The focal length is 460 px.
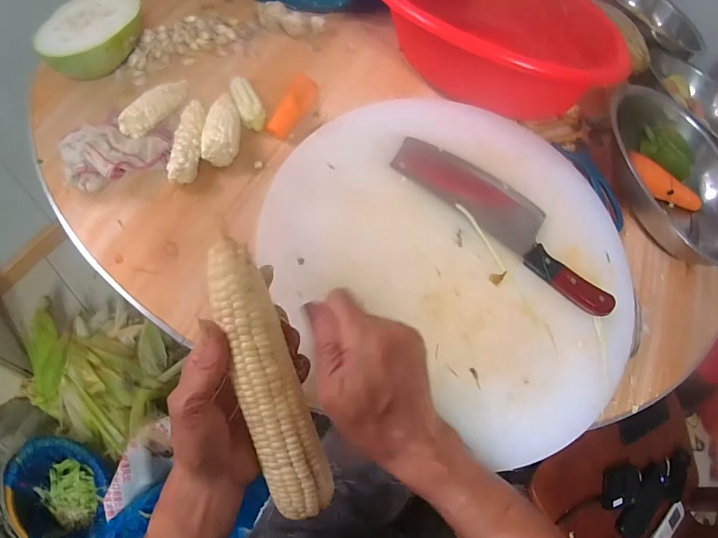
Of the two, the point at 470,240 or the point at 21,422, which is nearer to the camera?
the point at 470,240

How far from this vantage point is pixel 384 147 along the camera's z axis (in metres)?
0.503

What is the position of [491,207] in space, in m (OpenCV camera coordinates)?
(0.144, -0.066, 0.473)

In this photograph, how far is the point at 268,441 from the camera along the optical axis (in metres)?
0.291

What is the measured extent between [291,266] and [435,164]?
7.89 inches

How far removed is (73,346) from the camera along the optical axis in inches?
34.46

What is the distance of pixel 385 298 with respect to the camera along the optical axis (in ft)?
1.384

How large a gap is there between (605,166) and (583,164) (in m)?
0.044

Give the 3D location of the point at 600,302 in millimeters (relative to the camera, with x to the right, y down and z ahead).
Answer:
(260, 30, 436)

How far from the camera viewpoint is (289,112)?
52.3 cm

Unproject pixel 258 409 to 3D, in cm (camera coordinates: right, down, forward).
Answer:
(-6.4, 9.3, 28.6)

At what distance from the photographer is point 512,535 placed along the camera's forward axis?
0.286 metres

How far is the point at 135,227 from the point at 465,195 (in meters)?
0.356

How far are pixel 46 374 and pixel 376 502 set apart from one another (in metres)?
0.814

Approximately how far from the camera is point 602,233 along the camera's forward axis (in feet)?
1.614

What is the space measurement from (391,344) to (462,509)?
0.133m

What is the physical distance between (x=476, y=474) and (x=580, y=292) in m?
0.230

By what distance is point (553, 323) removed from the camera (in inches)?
16.85

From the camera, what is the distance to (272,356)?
11.37 inches
